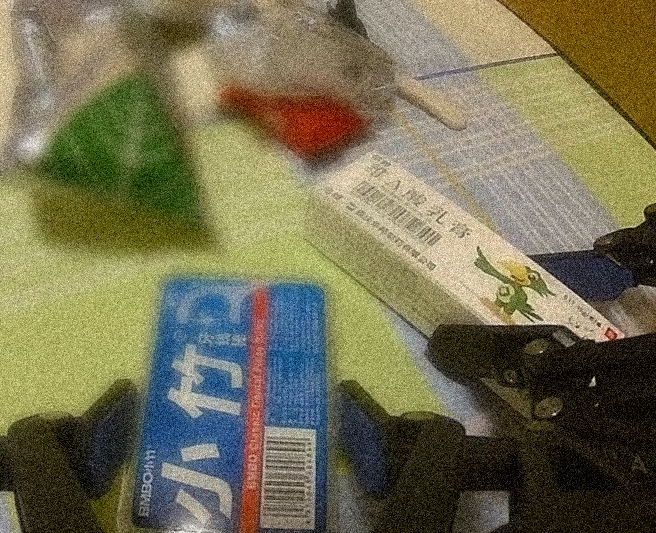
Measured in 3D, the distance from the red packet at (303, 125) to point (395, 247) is 79 mm.
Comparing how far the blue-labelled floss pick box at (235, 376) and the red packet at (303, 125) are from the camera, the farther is the red packet.
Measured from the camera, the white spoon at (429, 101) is 284 mm away.
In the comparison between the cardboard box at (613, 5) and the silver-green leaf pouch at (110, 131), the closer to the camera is the silver-green leaf pouch.
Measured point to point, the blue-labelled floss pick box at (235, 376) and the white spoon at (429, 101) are 201 mm apart.
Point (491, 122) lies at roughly 290 mm from the camera.
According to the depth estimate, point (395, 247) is 192 mm from the camera.
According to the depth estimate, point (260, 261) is 214 mm from the camera.
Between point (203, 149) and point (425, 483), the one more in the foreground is point (425, 483).
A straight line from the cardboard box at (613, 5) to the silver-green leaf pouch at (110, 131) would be 310 mm long.
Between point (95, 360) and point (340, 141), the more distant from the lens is point (340, 141).
